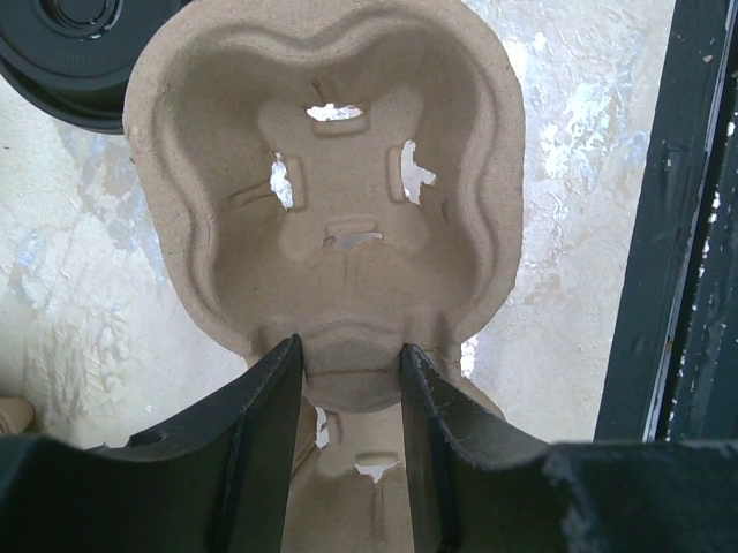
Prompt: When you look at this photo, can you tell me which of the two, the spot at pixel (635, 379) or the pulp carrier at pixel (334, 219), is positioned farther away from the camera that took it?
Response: the spot at pixel (635, 379)

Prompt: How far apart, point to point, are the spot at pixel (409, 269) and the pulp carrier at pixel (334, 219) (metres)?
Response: 0.034 m

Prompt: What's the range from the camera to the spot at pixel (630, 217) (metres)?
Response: 0.258 m

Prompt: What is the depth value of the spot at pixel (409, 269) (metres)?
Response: 0.157 m

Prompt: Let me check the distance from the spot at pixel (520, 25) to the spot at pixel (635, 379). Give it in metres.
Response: 0.216 m

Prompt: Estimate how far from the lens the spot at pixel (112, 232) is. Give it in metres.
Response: 0.255 m

